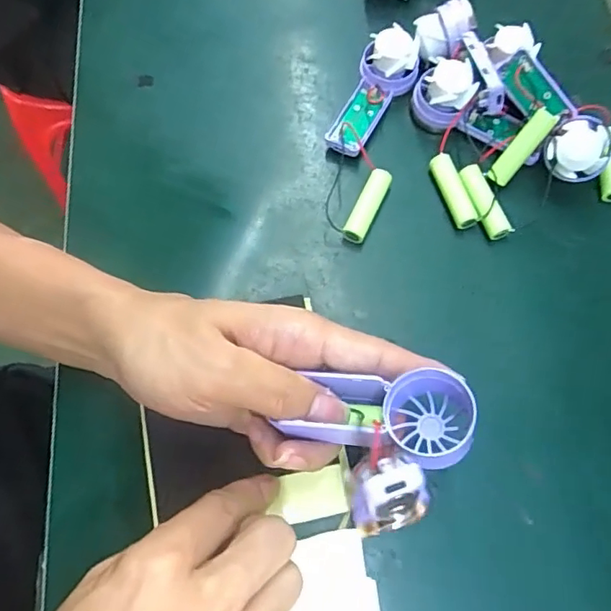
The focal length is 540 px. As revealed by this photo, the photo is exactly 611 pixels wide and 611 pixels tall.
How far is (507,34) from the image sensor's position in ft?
1.200

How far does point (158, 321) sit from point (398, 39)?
253 millimetres

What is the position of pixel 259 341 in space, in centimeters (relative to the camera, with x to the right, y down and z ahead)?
(-2.1, 1.7, 24.7)

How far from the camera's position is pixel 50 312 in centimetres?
27.2

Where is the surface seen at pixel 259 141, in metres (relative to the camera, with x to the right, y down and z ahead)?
(-0.032, -0.115, 0.379)

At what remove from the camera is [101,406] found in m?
0.315

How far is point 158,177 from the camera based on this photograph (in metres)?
0.373

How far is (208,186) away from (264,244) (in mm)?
60

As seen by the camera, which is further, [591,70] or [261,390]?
[591,70]

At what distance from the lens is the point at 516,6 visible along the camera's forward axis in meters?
0.429

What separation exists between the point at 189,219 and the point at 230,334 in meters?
0.137

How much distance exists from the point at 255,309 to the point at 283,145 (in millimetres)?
169

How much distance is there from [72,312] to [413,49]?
0.273m

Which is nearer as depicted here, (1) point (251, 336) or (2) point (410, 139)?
(1) point (251, 336)

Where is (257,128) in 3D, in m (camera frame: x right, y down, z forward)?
(-0.034, -0.126, 0.386)

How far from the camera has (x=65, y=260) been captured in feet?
0.944

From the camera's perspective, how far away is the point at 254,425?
26.9 cm

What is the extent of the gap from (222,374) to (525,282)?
22.2 centimetres

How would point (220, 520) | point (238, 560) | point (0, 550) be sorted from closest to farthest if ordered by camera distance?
point (238, 560) → point (220, 520) → point (0, 550)

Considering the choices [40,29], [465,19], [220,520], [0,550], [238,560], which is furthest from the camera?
[40,29]

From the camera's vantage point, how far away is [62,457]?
1.008 feet

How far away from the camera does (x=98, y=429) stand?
31.4 cm

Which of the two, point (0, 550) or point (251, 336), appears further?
point (0, 550)
